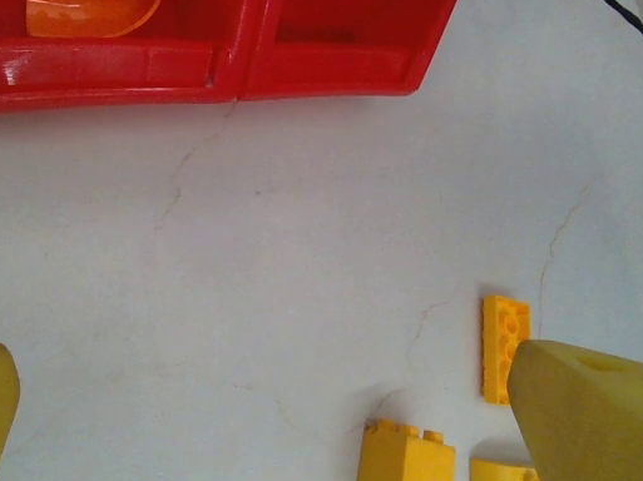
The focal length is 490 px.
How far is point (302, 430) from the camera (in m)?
0.238
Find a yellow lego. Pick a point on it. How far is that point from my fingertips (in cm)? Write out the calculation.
Where the fingertips would meet: pixel (262, 367), depth ~ 9.4 cm
Yellow lego: pixel (399, 457), depth ~ 22.7 cm
Ahead = object depth - fingertip depth = 22.7 - 9.4 = 13.3 cm
Right of the fingertips ~ 6.6 cm
Down from the fingertips ~ 9.2 cm
Total distance = sqrt(ahead**2 + right**2 + down**2) = sqrt(13.3**2 + 6.6**2 + 9.2**2) = 17.5 cm
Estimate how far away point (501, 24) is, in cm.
40.6
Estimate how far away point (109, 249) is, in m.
0.218
